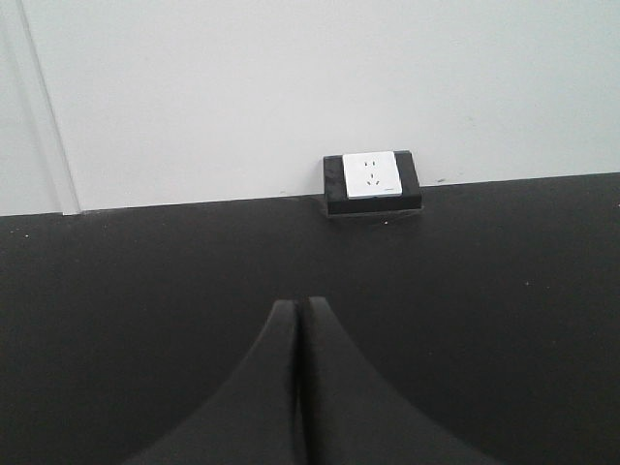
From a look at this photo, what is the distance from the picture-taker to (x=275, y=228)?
2.353ft

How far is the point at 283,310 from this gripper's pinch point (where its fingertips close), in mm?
10

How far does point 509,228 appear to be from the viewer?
66.9cm

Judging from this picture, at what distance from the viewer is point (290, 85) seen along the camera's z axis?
0.75 m

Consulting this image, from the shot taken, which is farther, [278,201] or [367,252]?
[278,201]

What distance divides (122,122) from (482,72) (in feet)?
1.89

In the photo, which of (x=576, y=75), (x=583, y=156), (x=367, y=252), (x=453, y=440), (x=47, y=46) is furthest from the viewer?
(x=583, y=156)

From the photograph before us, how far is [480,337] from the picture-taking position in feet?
1.53

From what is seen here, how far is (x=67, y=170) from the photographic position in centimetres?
79.3

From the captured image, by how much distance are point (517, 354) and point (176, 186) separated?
22.95 inches

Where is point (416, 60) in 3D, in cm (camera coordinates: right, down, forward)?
(18.2, -23.3, 73.9)

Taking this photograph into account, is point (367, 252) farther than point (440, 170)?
No

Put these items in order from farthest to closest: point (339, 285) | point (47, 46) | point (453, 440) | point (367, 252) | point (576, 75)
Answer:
point (576, 75), point (47, 46), point (367, 252), point (339, 285), point (453, 440)

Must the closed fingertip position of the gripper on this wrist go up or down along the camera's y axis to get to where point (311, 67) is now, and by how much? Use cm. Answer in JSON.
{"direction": "up", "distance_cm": 25.3}

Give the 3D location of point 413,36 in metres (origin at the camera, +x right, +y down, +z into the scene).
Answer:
(0.173, -0.265, 0.723)

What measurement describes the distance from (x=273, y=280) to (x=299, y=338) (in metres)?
0.49

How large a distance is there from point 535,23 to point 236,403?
0.81m

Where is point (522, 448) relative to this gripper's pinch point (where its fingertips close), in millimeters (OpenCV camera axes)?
(167, 147, 235)

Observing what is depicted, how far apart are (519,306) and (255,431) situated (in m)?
0.51

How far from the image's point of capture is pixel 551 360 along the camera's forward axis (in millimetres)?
433

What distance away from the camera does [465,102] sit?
2.526ft

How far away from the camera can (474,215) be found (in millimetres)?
711

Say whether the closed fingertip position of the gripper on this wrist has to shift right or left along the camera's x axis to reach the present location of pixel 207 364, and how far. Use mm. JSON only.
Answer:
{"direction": "left", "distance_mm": 88}

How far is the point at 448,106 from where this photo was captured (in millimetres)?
771

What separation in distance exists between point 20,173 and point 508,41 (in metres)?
0.81

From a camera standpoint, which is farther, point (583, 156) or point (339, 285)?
point (583, 156)

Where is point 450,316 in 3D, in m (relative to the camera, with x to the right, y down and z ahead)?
(0.160, 0.111, 0.500)
